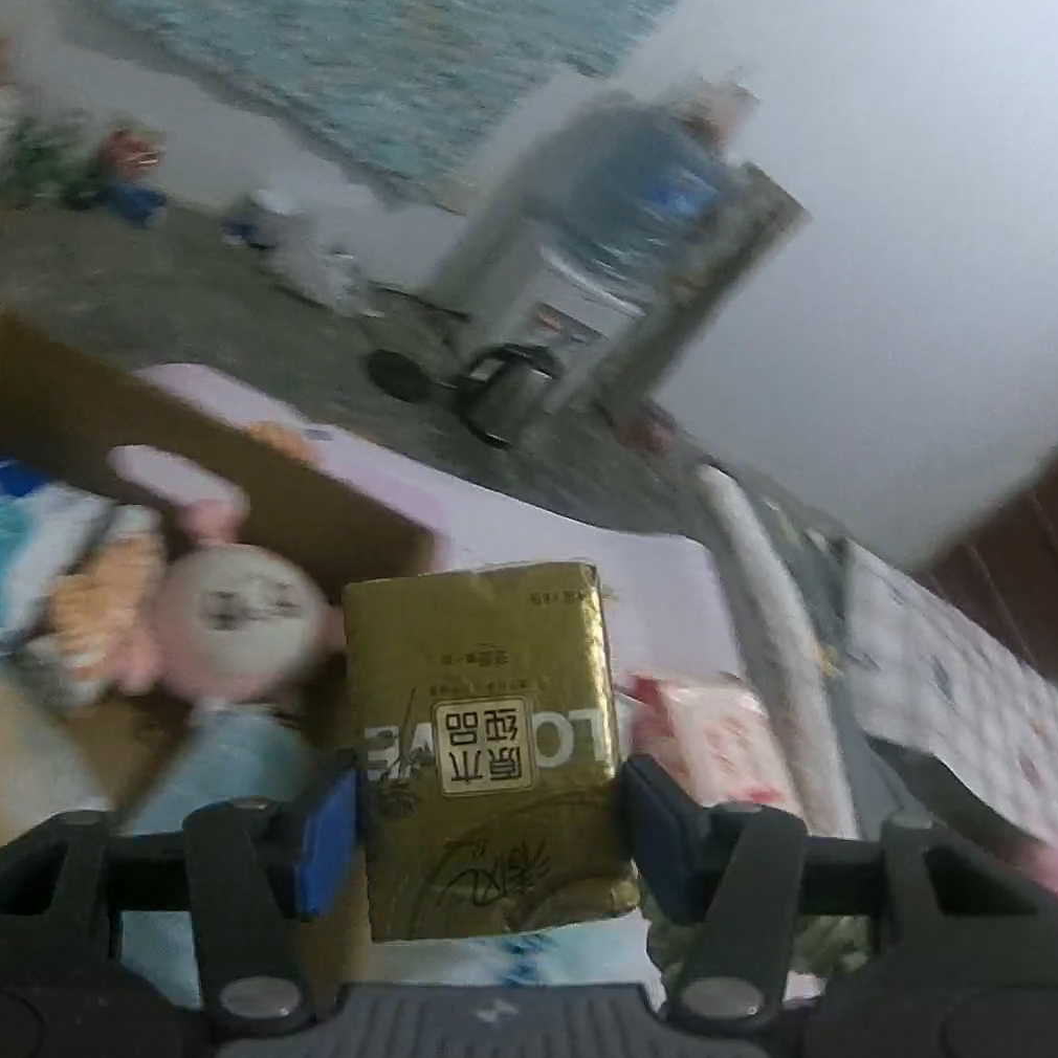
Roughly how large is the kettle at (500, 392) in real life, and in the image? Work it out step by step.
True size ≈ 23.1 cm
Opposite edges: (469, 430), (540, 346)
Size in pixels = √((540 − 469)² + (430 − 346)²) = 110 px
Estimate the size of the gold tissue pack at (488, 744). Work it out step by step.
True size ≈ 6.2 cm
Opposite edges: (472, 572), (506, 933)
Size in pixels = √((506 − 472)² + (933 − 572)²) = 363 px
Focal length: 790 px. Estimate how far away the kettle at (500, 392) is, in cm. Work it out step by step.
Depth = focal length × true size / size in pixels = 790 × 23.1 / 110 = 165.9 cm
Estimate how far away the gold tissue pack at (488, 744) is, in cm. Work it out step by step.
Depth = focal length × true size / size in pixels = 790 × 6.2 / 363 = 13.5 cm
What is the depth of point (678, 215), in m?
1.48
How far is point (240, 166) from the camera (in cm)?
147.8
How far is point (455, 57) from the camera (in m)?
1.35
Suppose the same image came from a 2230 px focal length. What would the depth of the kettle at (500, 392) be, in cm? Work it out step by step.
Depth = focal length × true size / size in pixels = 2230 × 23.1 / 110 = 468.3 cm
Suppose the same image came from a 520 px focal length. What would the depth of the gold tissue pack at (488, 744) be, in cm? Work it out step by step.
Depth = focal length × true size / size in pixels = 520 × 6.2 / 363 = 8.9 cm
